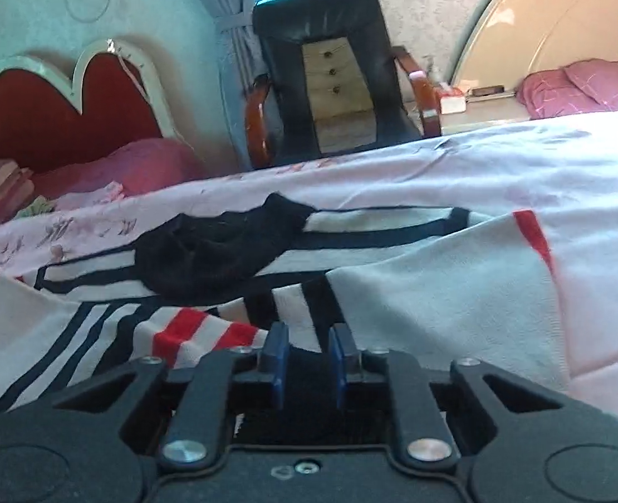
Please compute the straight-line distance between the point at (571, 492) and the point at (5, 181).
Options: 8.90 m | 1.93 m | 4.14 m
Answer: 1.93 m
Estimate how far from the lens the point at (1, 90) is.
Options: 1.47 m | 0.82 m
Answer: 1.47 m
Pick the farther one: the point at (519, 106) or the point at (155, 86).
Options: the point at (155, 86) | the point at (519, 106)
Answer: the point at (155, 86)
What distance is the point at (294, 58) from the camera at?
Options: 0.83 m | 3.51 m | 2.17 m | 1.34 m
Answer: 1.34 m
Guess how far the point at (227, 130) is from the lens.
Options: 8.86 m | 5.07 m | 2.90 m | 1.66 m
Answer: 1.66 m
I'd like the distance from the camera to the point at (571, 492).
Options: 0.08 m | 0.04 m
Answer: 0.04 m
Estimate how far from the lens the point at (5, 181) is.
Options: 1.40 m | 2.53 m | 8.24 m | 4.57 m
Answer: 1.40 m
